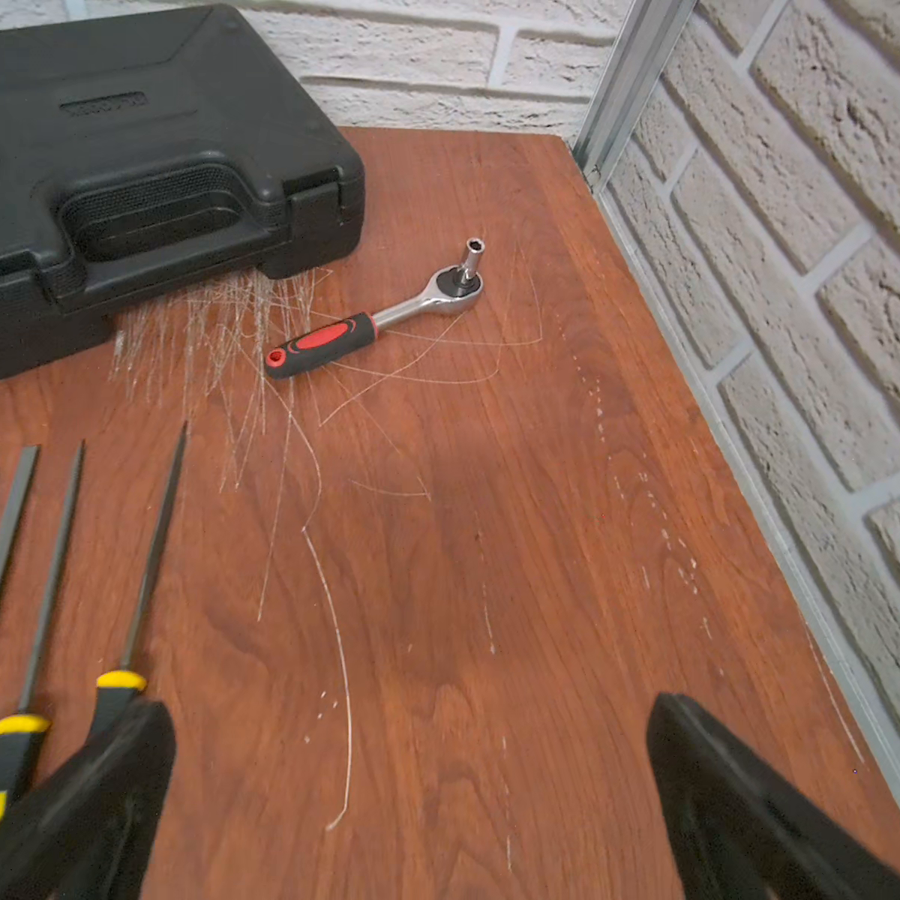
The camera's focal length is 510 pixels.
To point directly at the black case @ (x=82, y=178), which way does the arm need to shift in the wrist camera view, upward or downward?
up
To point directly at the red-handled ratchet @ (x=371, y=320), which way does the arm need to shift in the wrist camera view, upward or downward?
up
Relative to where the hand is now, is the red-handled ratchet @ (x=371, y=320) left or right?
left
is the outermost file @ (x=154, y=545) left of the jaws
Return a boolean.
true
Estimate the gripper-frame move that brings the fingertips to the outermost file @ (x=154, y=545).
left by 12.4 cm; down by 5.4 cm; forward by 12.5 cm
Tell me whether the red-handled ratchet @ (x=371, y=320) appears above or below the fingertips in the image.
above
